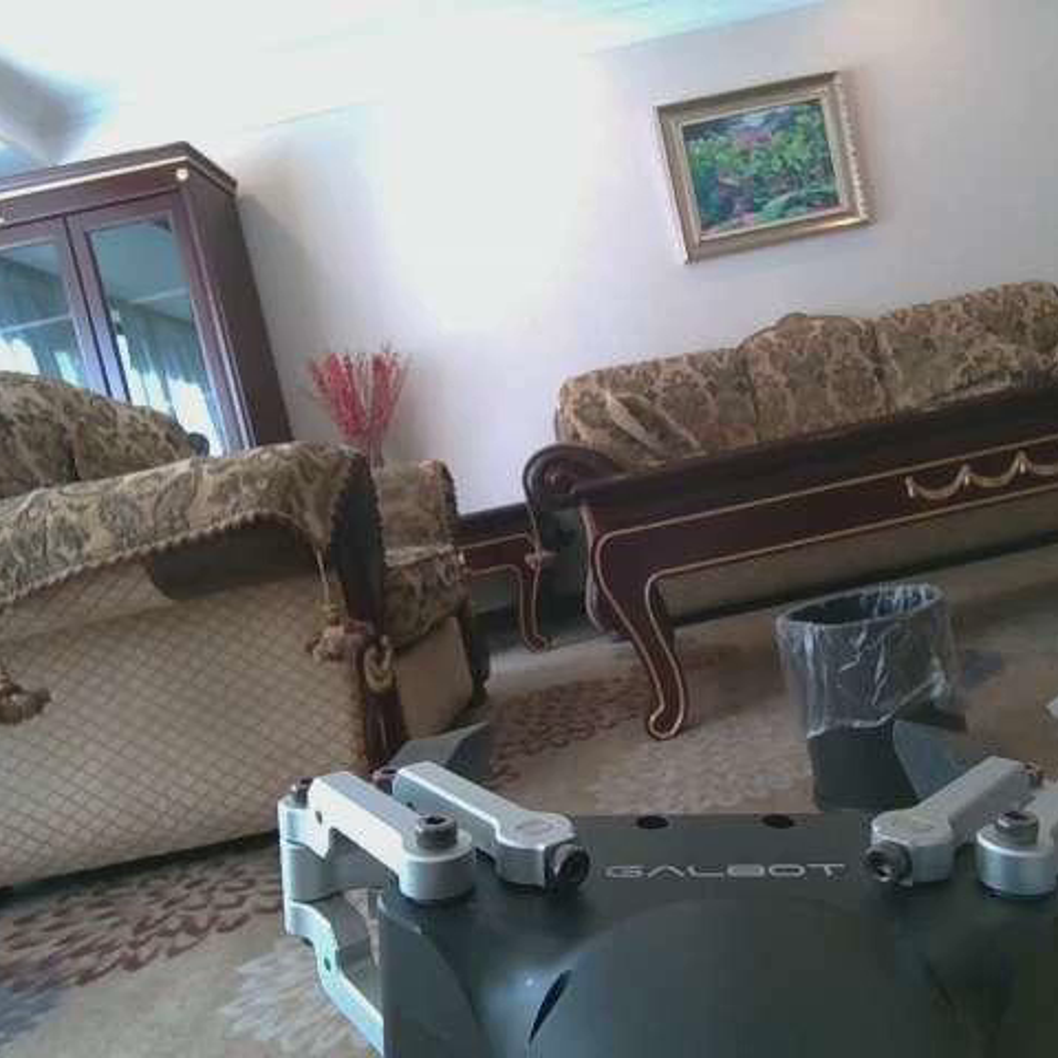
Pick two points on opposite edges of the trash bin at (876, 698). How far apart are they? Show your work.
True size ≈ 19.5 cm
Opposite edges: (802, 715), (955, 681)
Apparent size = sqrt((955 - 802)^2 + (715 - 681)^2) = 157 px
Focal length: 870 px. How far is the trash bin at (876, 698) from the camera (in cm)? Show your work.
Depth = focal length * true size / apparent size = 870 * 19.5 / 157 = 108.1 cm
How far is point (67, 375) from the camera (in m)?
3.244
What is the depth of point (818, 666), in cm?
111.3
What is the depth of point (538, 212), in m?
3.654
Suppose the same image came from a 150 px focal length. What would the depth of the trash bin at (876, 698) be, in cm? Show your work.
Depth = focal length * true size / apparent size = 150 * 19.5 / 157 = 18.6 cm
